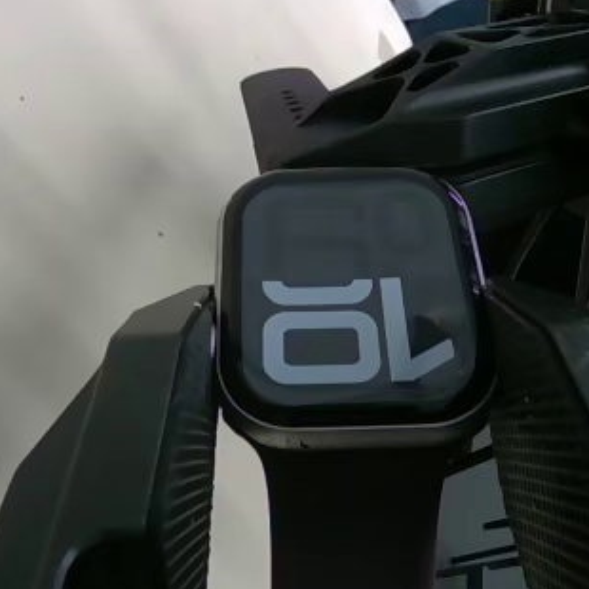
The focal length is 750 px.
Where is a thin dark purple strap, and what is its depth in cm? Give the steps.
Position in the image: (354, 512)
Edges: (272, 570), (432, 570)
Size in the image = 432 - 272 = 160 px
Physical size ≈ 2.0 cm
Distance = focal length · physical size / size in the image = 750 · 2.0 / 160 = 9.4 cm
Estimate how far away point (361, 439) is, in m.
0.085
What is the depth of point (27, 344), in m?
0.163
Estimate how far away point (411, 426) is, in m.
0.084
